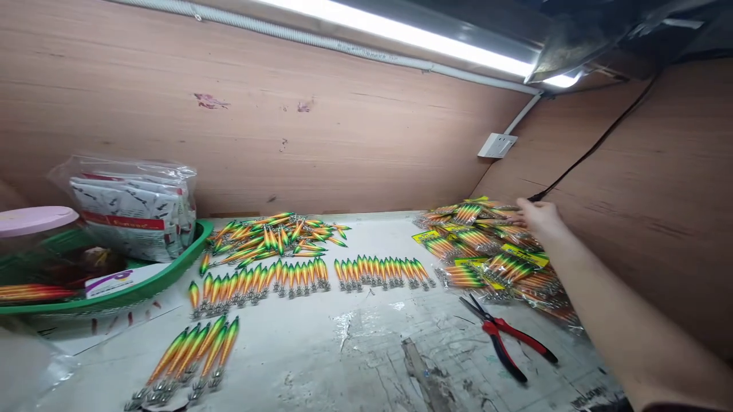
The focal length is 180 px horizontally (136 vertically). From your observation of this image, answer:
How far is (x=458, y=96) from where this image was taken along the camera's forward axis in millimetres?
438

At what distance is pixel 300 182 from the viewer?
0.498 meters

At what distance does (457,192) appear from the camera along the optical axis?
2.380 ft

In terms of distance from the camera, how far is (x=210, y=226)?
1.487 ft

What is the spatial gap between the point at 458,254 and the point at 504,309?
6.96 inches

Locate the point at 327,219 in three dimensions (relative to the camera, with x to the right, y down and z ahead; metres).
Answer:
(-0.113, 0.055, 0.611)

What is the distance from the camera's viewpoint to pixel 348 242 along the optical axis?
55.7cm

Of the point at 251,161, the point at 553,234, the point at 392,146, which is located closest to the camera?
the point at 553,234

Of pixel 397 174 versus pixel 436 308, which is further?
pixel 397 174

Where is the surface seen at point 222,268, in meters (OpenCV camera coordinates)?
(-0.326, 0.193, 0.423)

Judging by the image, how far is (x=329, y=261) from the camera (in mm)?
468

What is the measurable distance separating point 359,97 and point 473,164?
1.553 ft

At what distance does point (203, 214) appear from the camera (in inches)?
19.72

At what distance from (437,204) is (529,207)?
380 millimetres

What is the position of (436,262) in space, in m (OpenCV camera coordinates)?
(0.210, 0.207, 0.500)

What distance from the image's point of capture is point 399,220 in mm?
702

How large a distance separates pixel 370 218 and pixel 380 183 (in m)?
0.210

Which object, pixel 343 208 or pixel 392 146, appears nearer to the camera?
pixel 392 146

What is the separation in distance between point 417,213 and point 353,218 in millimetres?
288

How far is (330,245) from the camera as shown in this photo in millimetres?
528

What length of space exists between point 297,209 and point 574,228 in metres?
0.789

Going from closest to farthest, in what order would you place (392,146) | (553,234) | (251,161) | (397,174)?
(553,234) → (251,161) → (392,146) → (397,174)

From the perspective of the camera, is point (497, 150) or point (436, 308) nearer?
point (436, 308)
